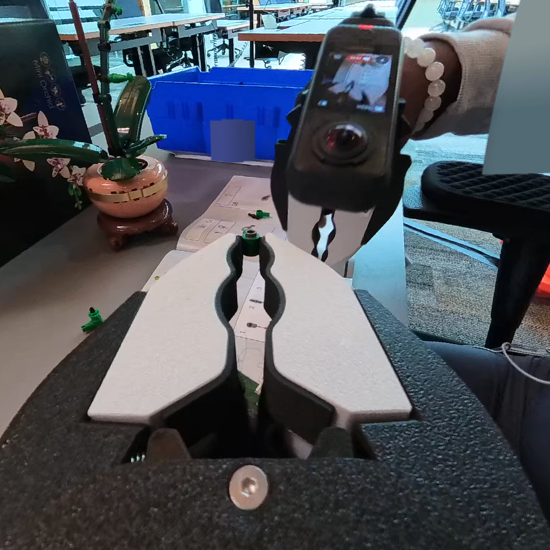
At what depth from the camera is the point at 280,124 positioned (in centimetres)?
45.1

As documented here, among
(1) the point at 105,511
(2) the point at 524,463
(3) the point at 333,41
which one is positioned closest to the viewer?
(1) the point at 105,511

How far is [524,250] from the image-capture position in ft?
1.431

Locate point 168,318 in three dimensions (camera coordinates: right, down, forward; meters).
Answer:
(-0.028, 0.011, 0.085)

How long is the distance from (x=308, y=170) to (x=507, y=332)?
52.7cm

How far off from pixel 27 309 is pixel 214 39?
4.841m

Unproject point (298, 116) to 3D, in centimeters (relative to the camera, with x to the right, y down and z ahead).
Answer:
(1.4, -9.9, 20.1)

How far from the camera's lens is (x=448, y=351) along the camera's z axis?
0.400 m

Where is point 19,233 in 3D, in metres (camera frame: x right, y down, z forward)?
(-0.257, -0.043, 0.309)

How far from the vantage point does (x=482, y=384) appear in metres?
0.355

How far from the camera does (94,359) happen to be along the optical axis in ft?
0.240

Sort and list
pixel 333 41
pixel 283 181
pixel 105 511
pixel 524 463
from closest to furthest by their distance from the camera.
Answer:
pixel 105 511 < pixel 333 41 < pixel 283 181 < pixel 524 463

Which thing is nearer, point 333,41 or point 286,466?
point 286,466

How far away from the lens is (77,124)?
0.348 metres

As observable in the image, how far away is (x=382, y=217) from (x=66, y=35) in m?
2.418

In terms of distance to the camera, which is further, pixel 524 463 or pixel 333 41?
pixel 524 463

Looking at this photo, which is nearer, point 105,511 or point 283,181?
point 105,511

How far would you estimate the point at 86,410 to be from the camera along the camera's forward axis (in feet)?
0.209

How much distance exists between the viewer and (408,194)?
17.30 inches

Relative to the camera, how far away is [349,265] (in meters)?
0.312

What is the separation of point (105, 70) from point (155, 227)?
0.147 metres

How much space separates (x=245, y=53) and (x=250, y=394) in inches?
214.59

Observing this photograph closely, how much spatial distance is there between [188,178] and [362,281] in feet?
0.971
